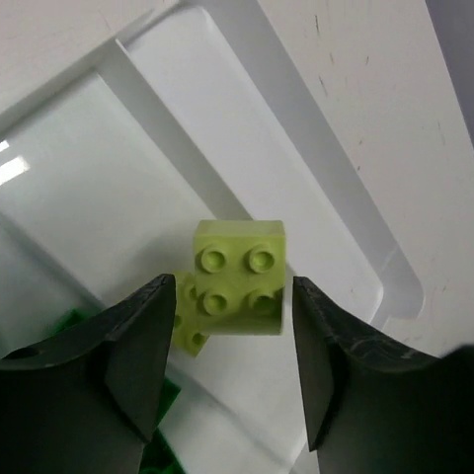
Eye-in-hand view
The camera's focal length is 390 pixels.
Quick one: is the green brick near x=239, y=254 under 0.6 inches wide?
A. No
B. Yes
A
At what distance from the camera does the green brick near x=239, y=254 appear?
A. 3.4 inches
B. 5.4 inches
B
